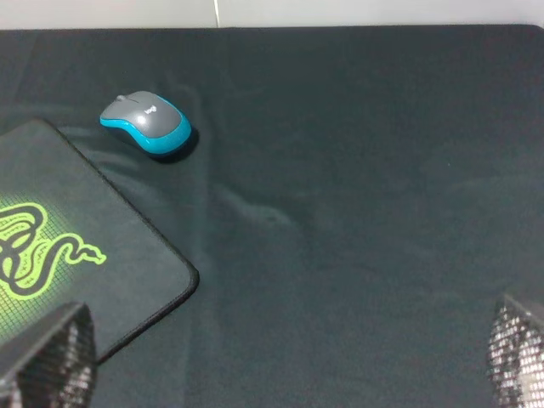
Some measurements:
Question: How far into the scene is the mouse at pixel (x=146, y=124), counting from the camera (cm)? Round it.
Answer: 46

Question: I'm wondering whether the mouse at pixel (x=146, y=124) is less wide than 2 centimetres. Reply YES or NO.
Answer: NO

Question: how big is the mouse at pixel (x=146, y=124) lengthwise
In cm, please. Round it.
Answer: 8

